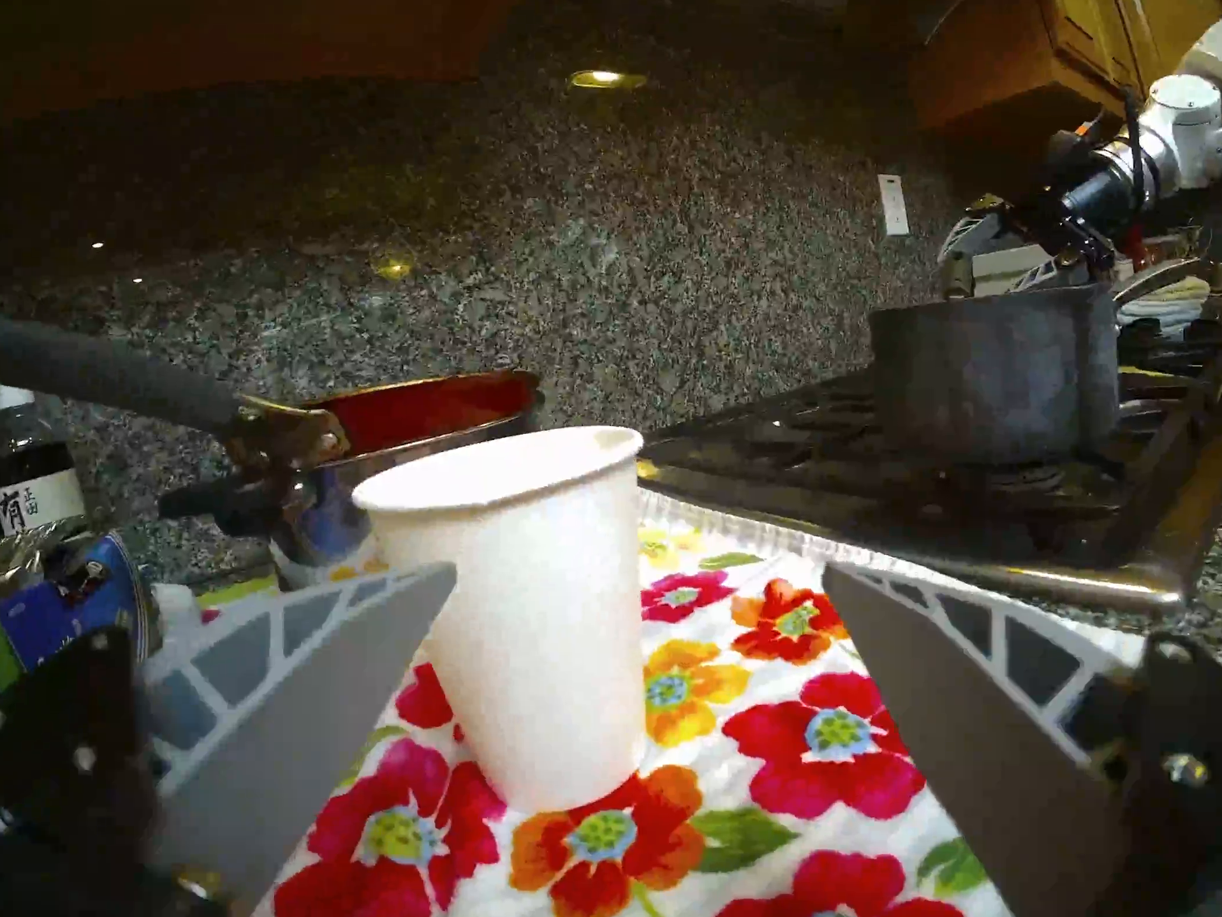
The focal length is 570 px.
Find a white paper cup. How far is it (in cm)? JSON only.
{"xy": [536, 646], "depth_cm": 15.0}
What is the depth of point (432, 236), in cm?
57.6
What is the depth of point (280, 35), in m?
0.422
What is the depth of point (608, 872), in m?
0.138
